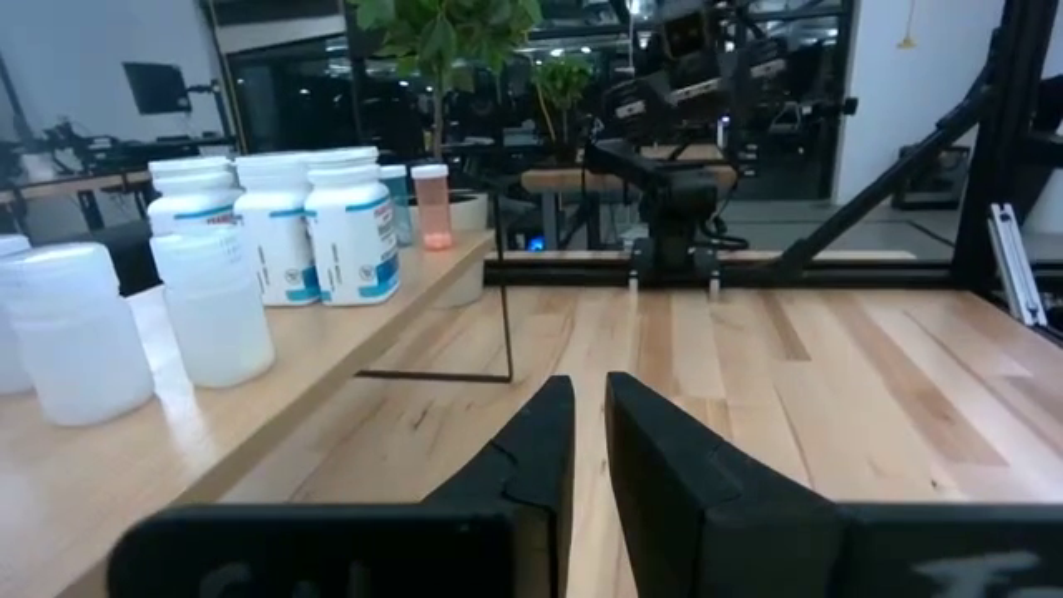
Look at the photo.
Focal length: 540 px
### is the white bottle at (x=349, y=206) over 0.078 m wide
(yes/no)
no

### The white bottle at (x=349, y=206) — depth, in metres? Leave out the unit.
0.279

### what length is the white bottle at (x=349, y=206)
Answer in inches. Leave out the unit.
2.9

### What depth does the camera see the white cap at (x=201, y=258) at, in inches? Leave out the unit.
8.0

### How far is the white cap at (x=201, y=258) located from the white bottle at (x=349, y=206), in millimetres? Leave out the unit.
88

